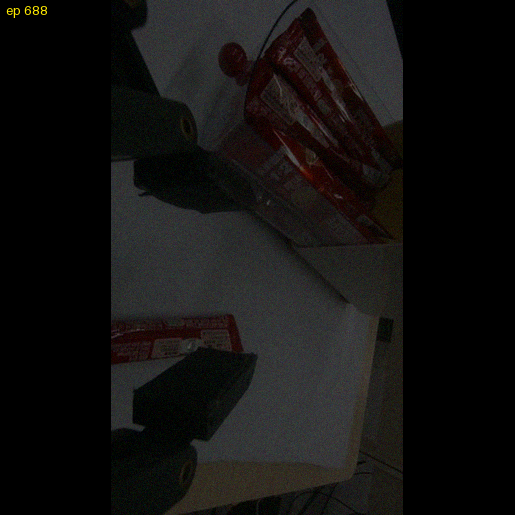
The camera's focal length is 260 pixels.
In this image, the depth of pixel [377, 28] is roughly 0.427 m.
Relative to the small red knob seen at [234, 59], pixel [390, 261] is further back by 0.031 m.
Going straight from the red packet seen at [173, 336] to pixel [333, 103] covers 0.196 m.
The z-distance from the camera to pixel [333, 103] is 0.195 m.
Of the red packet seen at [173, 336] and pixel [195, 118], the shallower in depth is the red packet seen at [173, 336].
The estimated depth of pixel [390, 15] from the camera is 0.509 m.
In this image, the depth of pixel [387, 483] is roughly 1.204 m.
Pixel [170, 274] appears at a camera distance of 0.162 m.
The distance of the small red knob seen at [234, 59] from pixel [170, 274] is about 0.135 m.
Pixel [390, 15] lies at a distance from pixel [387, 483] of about 1.688 m.
